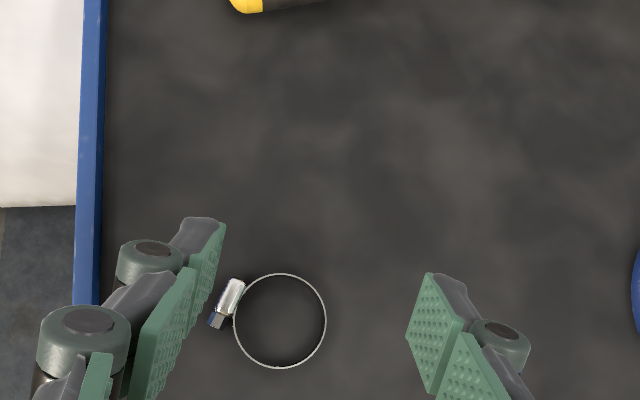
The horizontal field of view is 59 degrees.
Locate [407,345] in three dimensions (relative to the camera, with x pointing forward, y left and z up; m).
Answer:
(0.269, -0.041, -0.069)

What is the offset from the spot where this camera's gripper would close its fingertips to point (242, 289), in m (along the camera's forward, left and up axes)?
(0.087, 0.034, -0.008)

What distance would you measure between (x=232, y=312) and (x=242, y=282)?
0.014 metres

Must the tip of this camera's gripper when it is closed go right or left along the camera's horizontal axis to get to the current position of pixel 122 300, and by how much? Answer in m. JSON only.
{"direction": "left", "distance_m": 0.042}

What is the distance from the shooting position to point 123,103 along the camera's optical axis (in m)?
0.281

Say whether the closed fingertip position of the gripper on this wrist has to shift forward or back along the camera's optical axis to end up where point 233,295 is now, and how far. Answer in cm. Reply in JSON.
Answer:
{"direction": "forward", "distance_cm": 8.5}

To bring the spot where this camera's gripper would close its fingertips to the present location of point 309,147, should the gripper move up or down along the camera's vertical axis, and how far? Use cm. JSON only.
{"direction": "up", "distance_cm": 5.8}

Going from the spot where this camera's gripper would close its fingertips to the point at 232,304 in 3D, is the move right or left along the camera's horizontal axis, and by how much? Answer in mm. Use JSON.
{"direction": "left", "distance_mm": 38}

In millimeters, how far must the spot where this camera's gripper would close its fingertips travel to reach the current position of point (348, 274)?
108

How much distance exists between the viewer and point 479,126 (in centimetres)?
30.5

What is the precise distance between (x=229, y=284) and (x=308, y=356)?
49mm

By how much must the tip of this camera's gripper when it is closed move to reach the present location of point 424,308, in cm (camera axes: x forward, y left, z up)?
(1.2, -3.3, -0.2)

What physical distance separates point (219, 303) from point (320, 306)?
4.7 cm

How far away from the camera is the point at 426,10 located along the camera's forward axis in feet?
1.051

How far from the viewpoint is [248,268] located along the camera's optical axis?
26.8 cm

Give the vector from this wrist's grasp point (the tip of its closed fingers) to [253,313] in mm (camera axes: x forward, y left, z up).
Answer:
(96, 30, -21)

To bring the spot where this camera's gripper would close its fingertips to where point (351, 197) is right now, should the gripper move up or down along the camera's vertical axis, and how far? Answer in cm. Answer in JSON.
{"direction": "up", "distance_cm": 3.3}

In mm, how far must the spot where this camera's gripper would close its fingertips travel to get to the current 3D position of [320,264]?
106

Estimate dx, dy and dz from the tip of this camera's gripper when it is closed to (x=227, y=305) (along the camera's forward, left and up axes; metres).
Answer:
(0.083, 0.040, -0.015)

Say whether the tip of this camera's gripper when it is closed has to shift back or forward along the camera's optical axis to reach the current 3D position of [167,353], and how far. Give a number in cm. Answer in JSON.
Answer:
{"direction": "back", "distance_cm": 4.4}
